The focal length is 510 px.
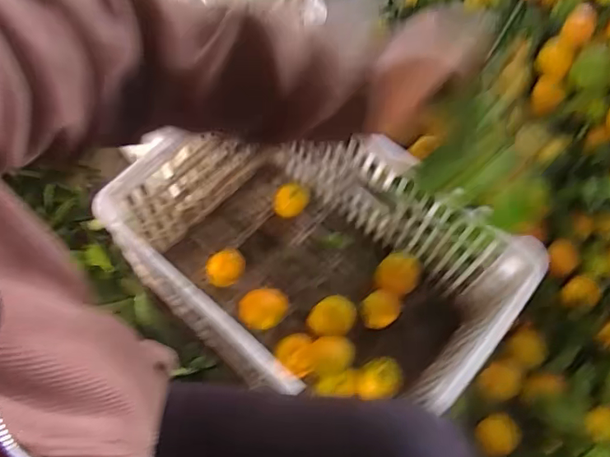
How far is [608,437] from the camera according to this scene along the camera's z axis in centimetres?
69.8

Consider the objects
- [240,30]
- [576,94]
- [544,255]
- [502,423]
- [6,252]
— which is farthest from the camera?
[576,94]

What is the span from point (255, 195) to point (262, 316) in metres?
0.240

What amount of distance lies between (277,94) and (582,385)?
2.194 ft

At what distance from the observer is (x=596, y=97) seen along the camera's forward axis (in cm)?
84.4

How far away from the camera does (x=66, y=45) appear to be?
276 mm

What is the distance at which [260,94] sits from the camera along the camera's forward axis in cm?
34.4

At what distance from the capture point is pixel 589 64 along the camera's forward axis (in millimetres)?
832

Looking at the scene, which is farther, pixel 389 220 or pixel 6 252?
pixel 389 220

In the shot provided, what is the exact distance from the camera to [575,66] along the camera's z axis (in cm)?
84.3

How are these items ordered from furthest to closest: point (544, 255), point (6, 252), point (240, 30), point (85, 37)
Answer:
point (544, 255), point (240, 30), point (85, 37), point (6, 252)

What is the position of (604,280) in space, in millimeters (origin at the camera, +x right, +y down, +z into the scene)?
(455, 79, 790)

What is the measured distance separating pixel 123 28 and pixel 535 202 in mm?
704

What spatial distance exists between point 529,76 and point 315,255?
0.487 metres

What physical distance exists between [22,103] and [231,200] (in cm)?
65.7

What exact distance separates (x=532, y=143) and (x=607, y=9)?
0.833ft

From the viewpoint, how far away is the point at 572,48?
839mm

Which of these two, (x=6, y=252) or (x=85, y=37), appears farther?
(x=85, y=37)

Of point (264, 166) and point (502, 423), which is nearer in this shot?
point (502, 423)

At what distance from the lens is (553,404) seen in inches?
29.66

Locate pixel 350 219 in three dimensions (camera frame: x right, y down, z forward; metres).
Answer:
(0.080, -0.017, 0.903)

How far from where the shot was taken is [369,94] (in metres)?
0.369

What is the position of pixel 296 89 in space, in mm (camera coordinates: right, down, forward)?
(-6, -93, 340)
